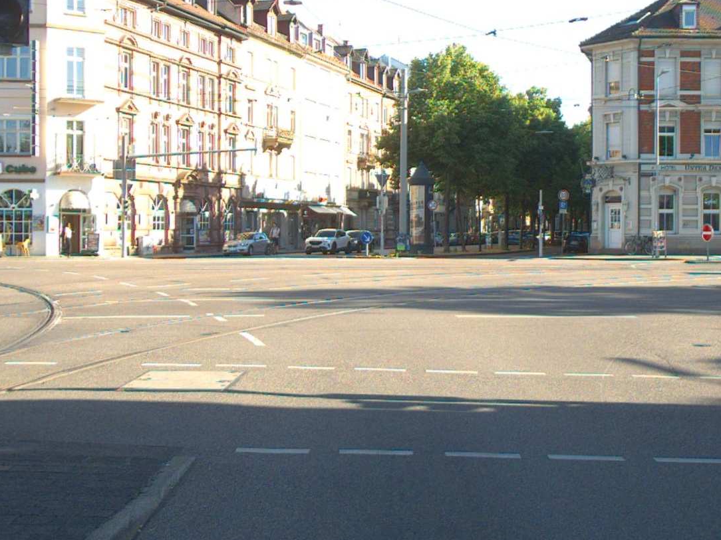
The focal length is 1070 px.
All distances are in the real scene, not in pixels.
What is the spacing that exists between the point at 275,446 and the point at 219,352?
15.6 feet

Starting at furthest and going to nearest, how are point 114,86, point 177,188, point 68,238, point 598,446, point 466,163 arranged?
1. point 466,163
2. point 177,188
3. point 114,86
4. point 68,238
5. point 598,446

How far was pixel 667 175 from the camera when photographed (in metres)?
56.9

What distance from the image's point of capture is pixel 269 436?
7574 millimetres

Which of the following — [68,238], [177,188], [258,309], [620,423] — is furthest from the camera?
[177,188]

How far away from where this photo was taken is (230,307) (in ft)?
59.5

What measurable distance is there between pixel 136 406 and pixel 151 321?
23.5 ft

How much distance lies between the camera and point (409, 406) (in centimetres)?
872

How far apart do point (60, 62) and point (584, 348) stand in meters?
50.1

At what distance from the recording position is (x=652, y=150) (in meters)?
57.0

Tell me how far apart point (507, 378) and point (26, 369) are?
4.61 m

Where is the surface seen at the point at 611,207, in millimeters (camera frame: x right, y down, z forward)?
(13876, -3271, 58715)

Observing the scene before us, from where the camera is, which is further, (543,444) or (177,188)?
(177,188)

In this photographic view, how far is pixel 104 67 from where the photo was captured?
5924cm

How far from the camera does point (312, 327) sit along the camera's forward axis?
14.8 meters

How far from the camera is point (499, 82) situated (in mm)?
69739

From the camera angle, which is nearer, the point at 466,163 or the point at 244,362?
the point at 244,362

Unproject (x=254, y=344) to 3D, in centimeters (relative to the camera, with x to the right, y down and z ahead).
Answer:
(-123, 82, 1261)

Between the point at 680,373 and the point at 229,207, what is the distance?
66.0 metres

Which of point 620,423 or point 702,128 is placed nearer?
point 620,423

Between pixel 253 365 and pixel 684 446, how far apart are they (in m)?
4.78

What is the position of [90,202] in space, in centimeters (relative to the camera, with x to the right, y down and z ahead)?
(-1452, -349, 5839)

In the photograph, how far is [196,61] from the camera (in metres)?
70.1
